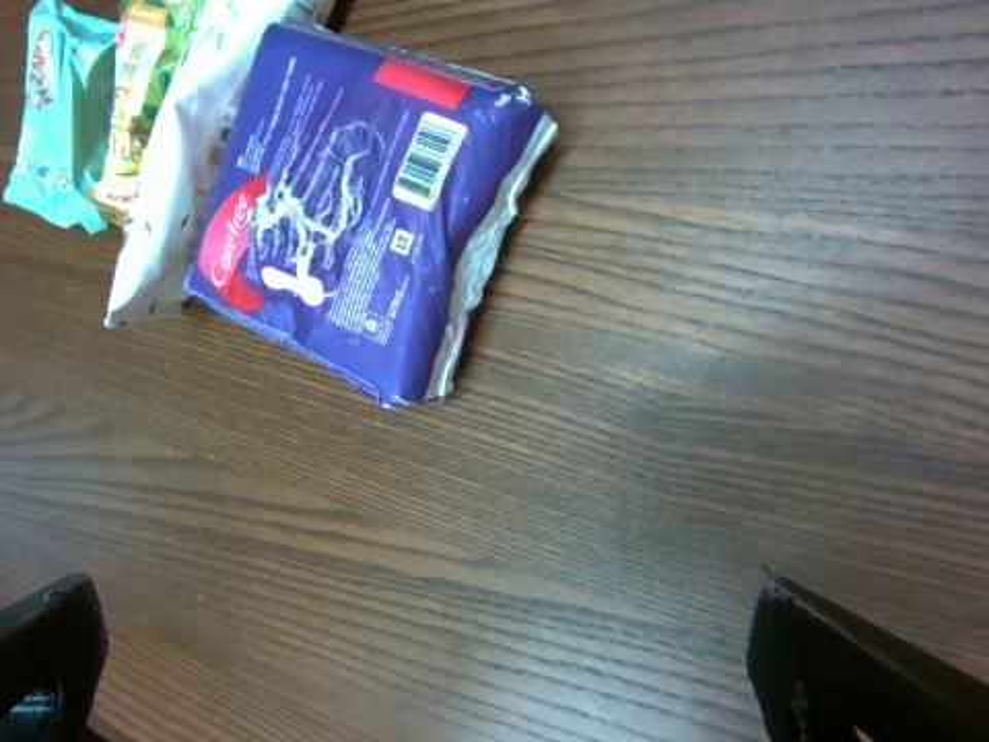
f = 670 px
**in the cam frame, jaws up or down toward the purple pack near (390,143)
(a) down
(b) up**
b

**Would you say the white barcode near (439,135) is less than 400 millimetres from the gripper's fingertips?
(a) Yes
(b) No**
a

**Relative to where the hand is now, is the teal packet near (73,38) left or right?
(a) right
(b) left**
b

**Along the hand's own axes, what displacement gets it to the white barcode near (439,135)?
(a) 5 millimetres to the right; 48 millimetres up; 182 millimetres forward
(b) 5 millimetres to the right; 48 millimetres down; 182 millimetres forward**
a

